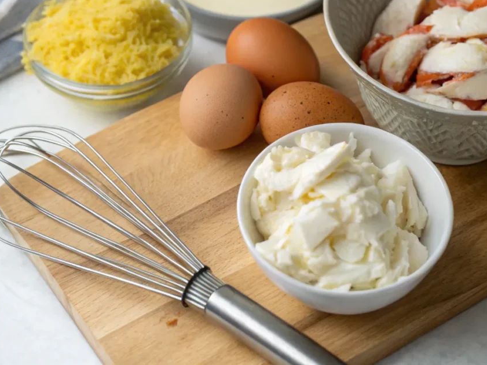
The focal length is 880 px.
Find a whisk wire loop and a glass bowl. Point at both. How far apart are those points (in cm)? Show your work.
Whisk wire loop: pixel (134, 211), depth ~ 50.6 cm
Glass bowl: pixel (123, 89), depth ~ 54.7 cm
Difference in the image plane ~ 7.4 cm
Depth difference = 54.7 - 50.6 = 4.1 cm
Distance = sqrt(difference in the image plane**2 + depth difference**2) = sqrt(7.4**2 + 4.1**2) = 8.5 cm
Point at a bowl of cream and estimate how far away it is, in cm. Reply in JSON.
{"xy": [345, 216], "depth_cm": 42.0}
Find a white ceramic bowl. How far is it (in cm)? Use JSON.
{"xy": [381, 157], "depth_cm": 47.1}
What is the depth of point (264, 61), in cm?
53.2
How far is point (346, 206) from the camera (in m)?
0.42
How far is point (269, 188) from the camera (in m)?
0.44
